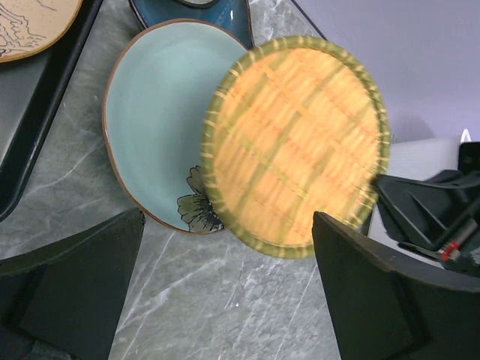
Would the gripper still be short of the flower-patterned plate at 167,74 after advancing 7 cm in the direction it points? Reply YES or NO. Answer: YES
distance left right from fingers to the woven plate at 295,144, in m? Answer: Probably 0.053 m to the right.
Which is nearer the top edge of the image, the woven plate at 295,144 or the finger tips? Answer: The woven plate at 295,144 is nearer the top of the image than the finger tips.
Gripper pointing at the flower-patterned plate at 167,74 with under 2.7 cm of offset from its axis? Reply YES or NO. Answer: NO
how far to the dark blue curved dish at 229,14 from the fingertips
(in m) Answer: It's 0.269 m.
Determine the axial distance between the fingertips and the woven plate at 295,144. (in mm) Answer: About 104 mm along the axis.
